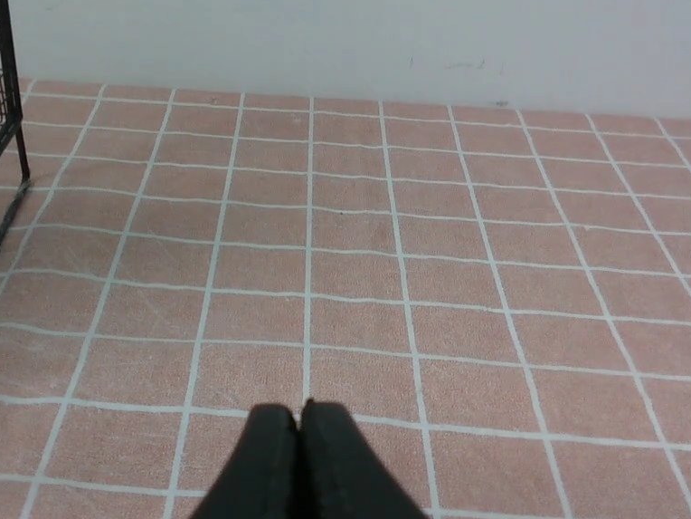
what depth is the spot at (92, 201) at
I'd estimate 46.0 centimetres.
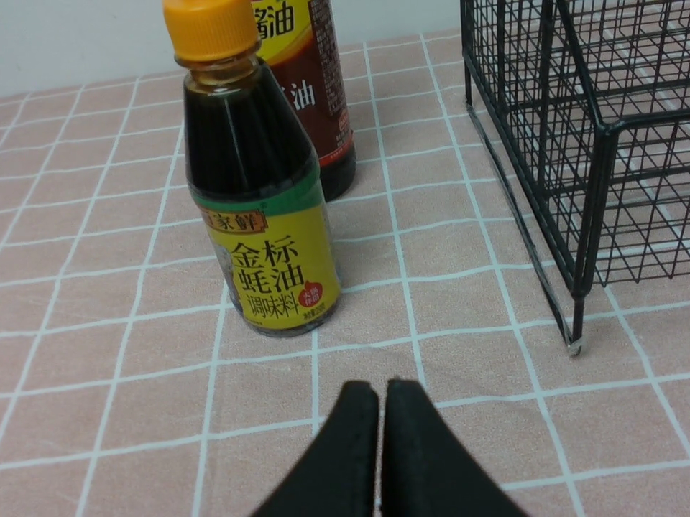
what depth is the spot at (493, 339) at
I'd estimate 30.5 centimetres.
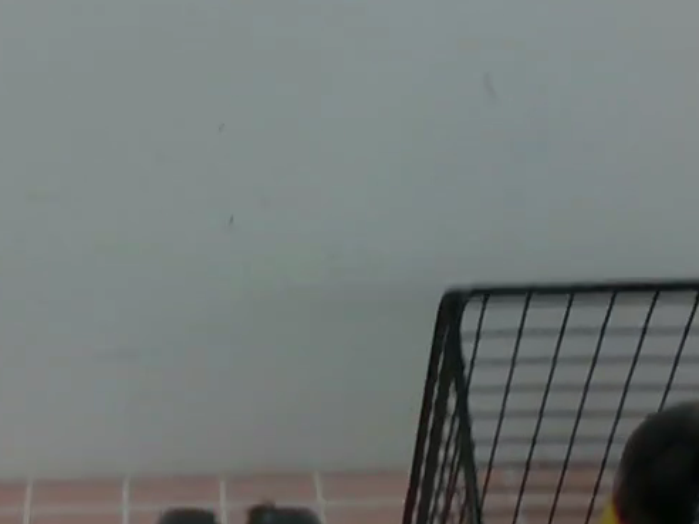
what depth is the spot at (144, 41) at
I'd estimate 44.9 centimetres.
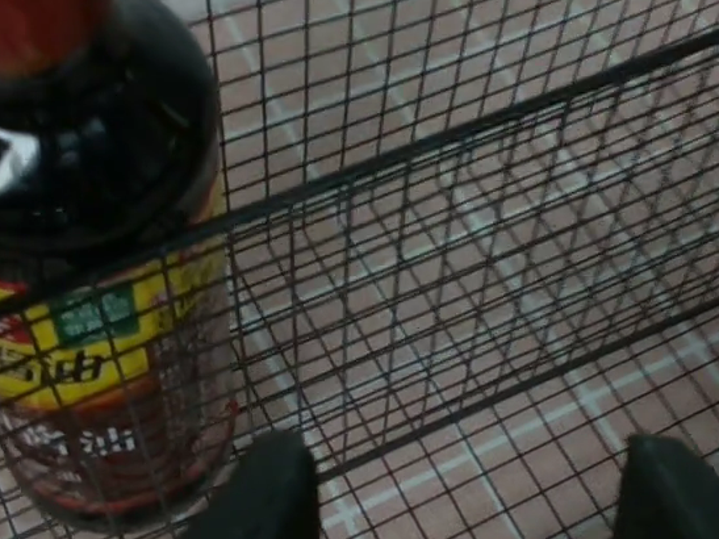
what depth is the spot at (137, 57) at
I'd estimate 21.8 centimetres.
